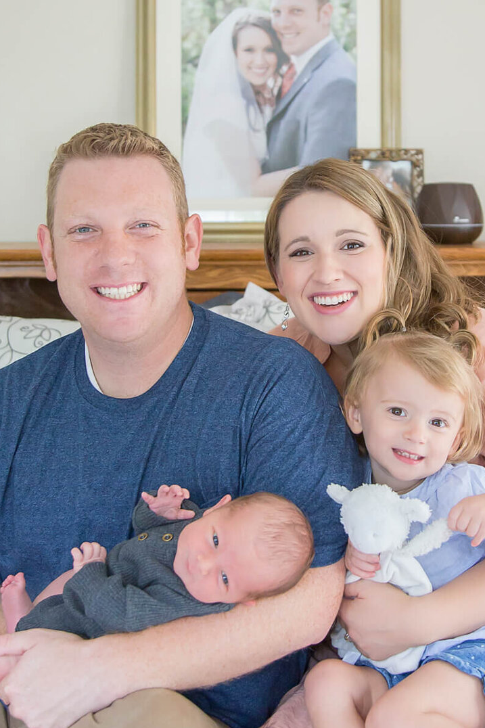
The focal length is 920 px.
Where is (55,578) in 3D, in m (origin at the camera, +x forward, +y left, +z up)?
(1.36, 0.27, -0.30)

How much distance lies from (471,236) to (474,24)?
0.71 metres

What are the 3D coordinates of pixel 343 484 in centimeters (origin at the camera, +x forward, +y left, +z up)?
(123, -13, -16)

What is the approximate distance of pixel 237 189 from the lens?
9.23 ft

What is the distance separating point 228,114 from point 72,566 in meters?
1.79

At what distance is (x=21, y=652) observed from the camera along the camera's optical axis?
3.88 feet

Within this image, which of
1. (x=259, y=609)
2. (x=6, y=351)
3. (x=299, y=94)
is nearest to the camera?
(x=259, y=609)

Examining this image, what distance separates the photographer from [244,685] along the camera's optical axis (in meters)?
1.27

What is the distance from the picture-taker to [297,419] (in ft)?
4.09

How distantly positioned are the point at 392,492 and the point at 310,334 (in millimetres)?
504

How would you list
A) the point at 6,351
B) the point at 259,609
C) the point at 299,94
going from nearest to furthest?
the point at 259,609, the point at 6,351, the point at 299,94

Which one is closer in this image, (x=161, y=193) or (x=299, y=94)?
(x=161, y=193)

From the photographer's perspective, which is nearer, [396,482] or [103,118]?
[396,482]

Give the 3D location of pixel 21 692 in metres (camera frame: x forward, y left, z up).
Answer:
(1.12, 0.25, -0.38)

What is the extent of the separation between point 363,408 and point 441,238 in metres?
1.39

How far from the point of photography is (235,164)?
9.18ft

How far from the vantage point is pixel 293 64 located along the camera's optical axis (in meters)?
2.75

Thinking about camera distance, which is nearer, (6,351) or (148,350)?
(148,350)

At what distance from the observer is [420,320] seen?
4.73ft

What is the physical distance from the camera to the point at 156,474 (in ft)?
4.27

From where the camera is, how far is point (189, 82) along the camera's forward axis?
277 centimetres

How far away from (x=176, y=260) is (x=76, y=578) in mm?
454

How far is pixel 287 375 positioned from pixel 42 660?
469 millimetres
